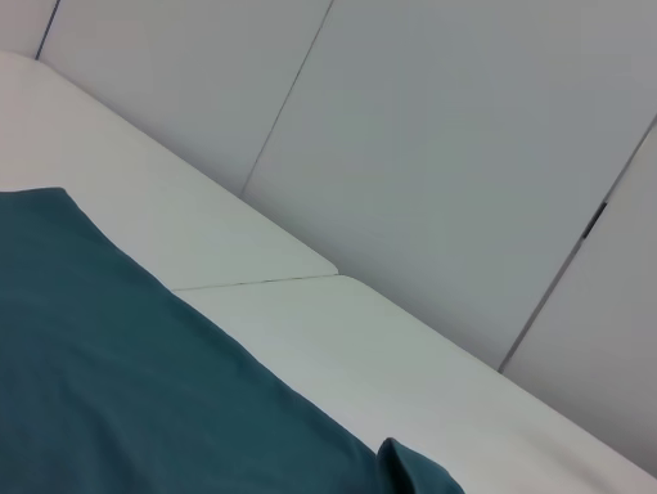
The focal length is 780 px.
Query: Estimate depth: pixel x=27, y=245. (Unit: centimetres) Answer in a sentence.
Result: The estimated depth of pixel x=27, y=245 from the camera is 56.0 cm.
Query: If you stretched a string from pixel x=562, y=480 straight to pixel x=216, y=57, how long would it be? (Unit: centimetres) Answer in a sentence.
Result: Going straight from pixel x=562, y=480 to pixel x=216, y=57 covers 65.3 cm.
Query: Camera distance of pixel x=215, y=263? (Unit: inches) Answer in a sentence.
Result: The camera is separated from pixel x=215, y=263 by 28.4 in.
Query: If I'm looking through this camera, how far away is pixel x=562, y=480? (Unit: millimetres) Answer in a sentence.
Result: In camera coordinates, pixel x=562, y=480 has a depth of 642 mm.
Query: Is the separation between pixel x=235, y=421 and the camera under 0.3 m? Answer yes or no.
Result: no
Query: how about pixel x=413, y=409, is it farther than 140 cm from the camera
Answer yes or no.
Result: no
